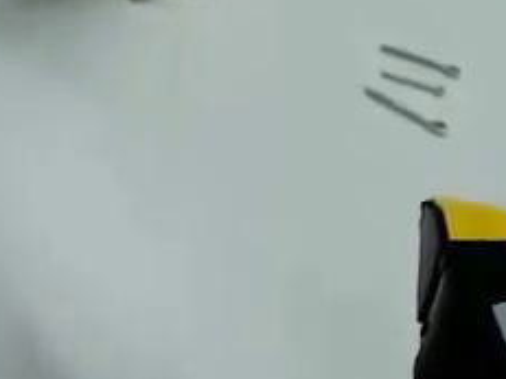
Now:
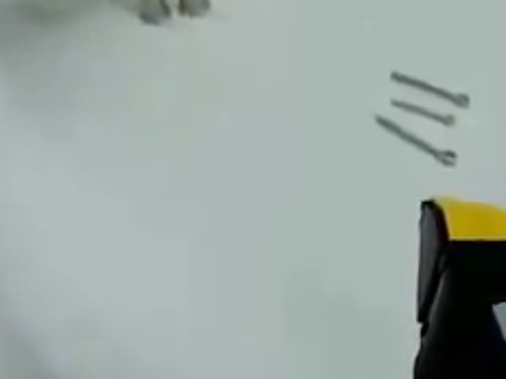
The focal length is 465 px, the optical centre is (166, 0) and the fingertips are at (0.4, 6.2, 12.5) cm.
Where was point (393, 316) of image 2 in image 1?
[392, 306]
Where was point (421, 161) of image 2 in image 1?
[411, 132]
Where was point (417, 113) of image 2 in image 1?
[407, 84]
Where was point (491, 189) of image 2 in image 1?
[486, 176]
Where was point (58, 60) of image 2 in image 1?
[52, 43]
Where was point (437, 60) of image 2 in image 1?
[426, 33]
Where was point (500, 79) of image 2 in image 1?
[489, 57]
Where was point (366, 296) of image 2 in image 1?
[364, 285]
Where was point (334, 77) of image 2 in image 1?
[322, 52]
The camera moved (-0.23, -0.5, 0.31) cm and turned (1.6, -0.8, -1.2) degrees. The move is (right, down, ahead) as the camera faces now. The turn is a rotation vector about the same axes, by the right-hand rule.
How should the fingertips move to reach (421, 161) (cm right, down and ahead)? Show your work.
Match in image 1: (411, 132)
Lens distortion: too large to triangulate
Estimated depth ≈ 20.2 cm
Right of the camera ≈ 13.0 cm
Down from the camera ≈ 8.2 cm
Offset = (right, down, depth) − fingertips = (13.0, 8.2, 20.2) − (0.4, 6.2, 12.5) = (12.6, 2.0, 7.7) cm
Is that point where the fingertips would close? no
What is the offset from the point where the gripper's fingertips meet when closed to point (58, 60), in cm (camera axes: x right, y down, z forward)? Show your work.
Match in image 1: (52, 43)
Lens distortion: small
Corrected for the turn = (52, 43) rotated by (-1.6, 0.8, 1.2) degrees = (58, 54)
Parallax in y = 54 − 60 = -6 px, too small to triangulate
Estimated depth ≈ 34.2 cm
Right of the camera ≈ -8.2 cm
Down from the camera ≈ 4.5 cm
Offset = (right, down, depth) − fingertips = (-8.2, 4.5, 34.2) − (0.4, 6.2, 12.5) = (-8.6, -1.7, 21.7) cm
Is that point where the fingertips would close? no
